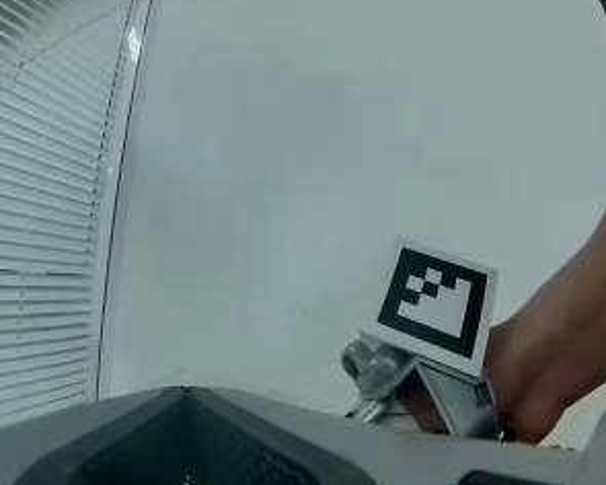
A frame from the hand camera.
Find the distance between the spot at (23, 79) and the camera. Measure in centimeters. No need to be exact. 31 cm
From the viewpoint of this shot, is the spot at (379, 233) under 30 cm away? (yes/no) no
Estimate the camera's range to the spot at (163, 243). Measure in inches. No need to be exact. 23 in
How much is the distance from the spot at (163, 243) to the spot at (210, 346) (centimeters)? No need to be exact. 23 cm
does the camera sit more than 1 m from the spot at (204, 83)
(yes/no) no
